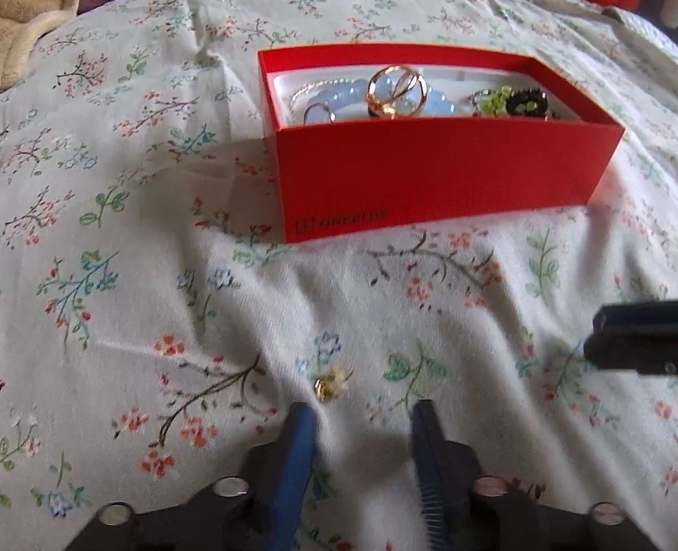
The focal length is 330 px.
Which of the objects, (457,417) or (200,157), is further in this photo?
(200,157)

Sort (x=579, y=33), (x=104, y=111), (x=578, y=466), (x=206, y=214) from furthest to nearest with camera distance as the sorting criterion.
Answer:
(x=579, y=33)
(x=104, y=111)
(x=206, y=214)
(x=578, y=466)

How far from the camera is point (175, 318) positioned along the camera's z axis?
0.456 ft

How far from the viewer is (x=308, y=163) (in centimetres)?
14.1

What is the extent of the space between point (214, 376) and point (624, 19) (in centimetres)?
70.3

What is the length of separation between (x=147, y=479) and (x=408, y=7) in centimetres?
46.3

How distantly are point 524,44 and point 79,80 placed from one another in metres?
0.457

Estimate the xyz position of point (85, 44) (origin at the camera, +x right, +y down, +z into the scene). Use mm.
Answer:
(-260, -238, 274)

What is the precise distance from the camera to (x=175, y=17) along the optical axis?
0.293 m

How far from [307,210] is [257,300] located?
0.042m

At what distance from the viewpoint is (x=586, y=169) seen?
17.4cm

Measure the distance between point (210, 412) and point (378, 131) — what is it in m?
0.116

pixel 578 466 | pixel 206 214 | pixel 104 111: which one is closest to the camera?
pixel 578 466

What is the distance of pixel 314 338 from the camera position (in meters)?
0.140

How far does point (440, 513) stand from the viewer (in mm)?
74

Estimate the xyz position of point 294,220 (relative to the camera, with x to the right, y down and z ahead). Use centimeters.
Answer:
(-1.9, -2.3, 16.0)

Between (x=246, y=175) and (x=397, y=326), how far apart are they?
4.51 inches

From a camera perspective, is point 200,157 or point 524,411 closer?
point 524,411

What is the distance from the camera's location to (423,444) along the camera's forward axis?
10.0 centimetres

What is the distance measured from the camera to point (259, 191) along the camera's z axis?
19.1cm

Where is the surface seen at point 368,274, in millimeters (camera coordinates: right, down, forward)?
(12, 0, 159)

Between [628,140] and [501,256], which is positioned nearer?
[501,256]

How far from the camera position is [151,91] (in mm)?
245
